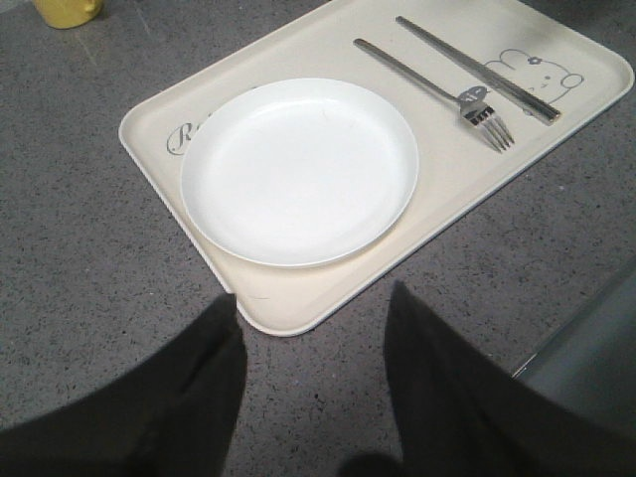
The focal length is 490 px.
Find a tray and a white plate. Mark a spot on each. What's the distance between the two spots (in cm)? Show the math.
Tray: at (574, 74), depth ≈ 42.0 cm
White plate: at (299, 171), depth ≈ 38.9 cm
Difference across the image ≈ 24.9 cm
Depth difference = 42.0 - 38.9 = 3.1 cm
Total distance = √(difference across the image² + depth difference²) = √(24.9² + 3.1²) = 25.1 cm
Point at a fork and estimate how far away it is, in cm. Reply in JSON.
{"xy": [475, 111], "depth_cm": 38.7}
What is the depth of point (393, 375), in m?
0.119
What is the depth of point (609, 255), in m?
0.328
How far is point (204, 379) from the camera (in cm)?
8.3
